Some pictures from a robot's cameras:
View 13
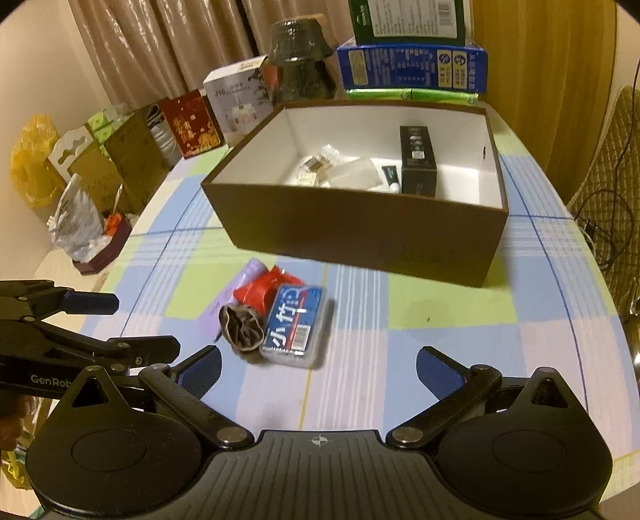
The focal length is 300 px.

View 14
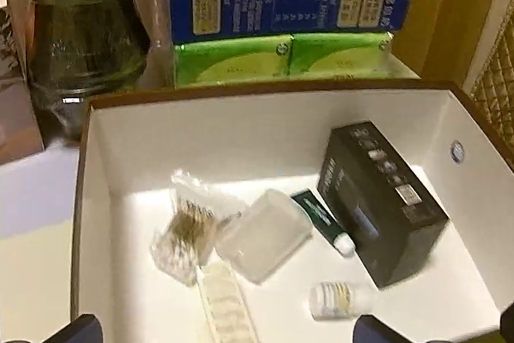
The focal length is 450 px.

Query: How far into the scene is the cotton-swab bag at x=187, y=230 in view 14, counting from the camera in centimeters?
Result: 36.5 centimetres
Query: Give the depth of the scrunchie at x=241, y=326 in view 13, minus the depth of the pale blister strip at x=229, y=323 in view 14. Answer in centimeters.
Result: -4.4 centimetres
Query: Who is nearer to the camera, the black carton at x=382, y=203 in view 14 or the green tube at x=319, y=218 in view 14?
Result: the black carton
